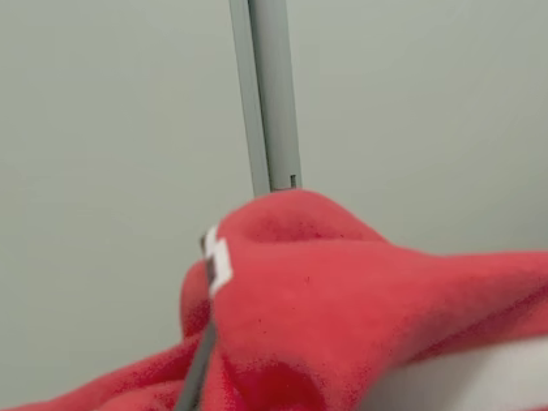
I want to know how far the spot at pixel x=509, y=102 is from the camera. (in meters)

1.054 meters

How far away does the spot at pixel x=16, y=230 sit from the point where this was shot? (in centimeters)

60.1 centimeters

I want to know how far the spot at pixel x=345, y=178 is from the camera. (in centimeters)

86.1 centimeters

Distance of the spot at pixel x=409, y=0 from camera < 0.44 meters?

Nope

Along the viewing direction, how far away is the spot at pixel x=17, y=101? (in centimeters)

59.0 centimeters

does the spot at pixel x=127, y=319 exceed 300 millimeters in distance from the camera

Yep

